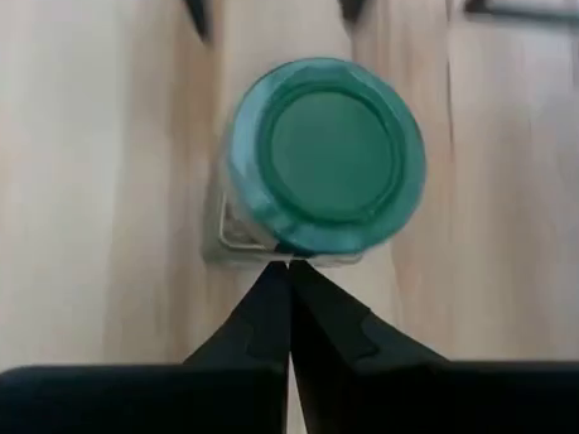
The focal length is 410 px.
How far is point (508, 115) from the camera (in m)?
0.231
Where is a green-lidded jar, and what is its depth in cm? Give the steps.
Pixel: (317, 196)
Endpoints: (221, 157), (424, 163)
Size in the image = sqrt((424 - 221)^2 + (163 - 157)^2) = 203 px
True size: about 4.4 cm
Depth = focal length * true size / size in the image = 410 * 4.4 / 203 = 8.9 cm
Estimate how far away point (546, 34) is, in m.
0.246
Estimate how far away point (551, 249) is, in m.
0.220
